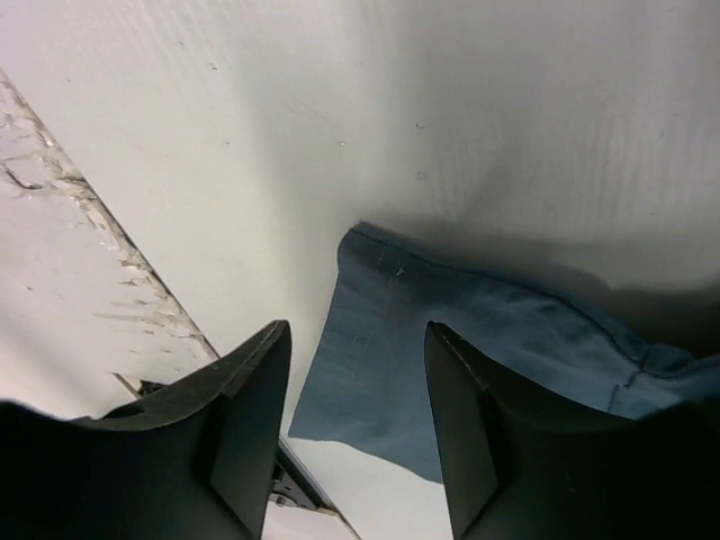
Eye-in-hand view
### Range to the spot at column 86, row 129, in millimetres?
166 millimetres

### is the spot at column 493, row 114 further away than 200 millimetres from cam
no

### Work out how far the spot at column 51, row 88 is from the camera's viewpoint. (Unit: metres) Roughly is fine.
0.16 metres

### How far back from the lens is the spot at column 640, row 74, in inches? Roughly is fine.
4 inches

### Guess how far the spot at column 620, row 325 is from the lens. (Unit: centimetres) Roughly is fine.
14 centimetres

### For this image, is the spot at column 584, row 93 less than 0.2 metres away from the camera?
yes

